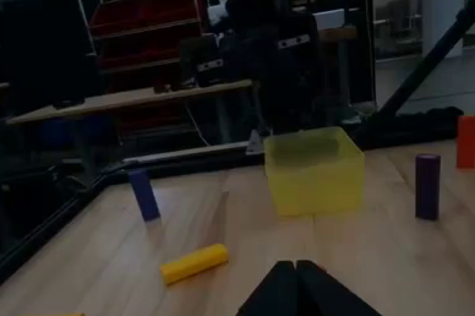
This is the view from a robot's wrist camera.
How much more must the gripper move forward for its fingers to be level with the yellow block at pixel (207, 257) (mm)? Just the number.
299
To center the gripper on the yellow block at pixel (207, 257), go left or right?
left
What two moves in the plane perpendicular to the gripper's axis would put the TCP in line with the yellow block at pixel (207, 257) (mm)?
left 70, down 141
